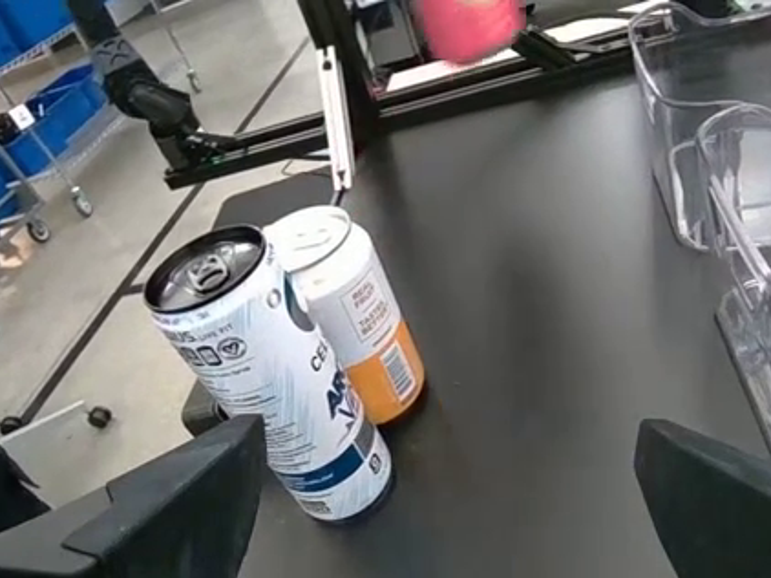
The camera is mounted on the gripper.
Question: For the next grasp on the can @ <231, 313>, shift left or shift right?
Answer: I'm going with left.

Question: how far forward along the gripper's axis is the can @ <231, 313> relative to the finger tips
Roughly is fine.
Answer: 12cm ahead.

